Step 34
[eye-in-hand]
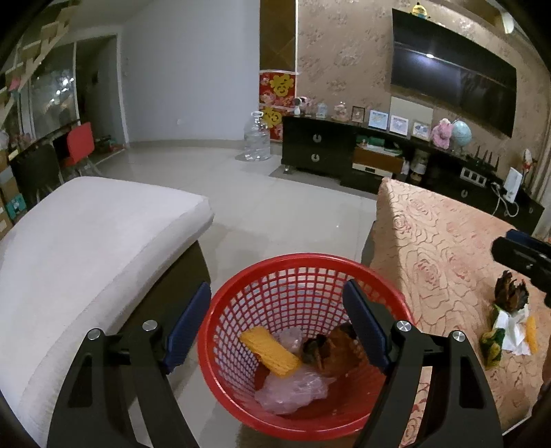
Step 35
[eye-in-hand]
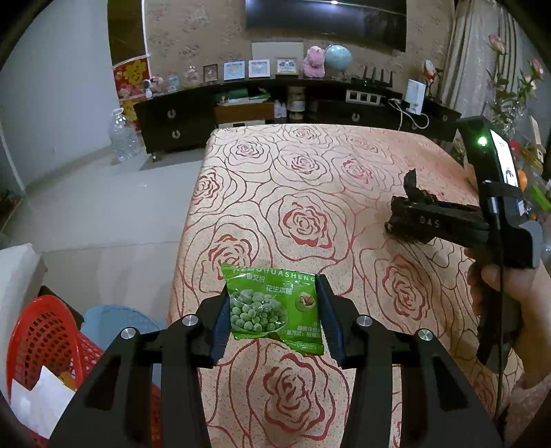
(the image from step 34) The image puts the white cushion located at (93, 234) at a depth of 0.317 m.
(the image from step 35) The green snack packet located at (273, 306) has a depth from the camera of 0.103 m.
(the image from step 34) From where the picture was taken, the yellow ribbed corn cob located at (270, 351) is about 0.226 m away.
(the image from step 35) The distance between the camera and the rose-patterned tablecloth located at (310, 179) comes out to 0.323 m.
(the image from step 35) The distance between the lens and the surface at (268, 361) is 0.150 m.
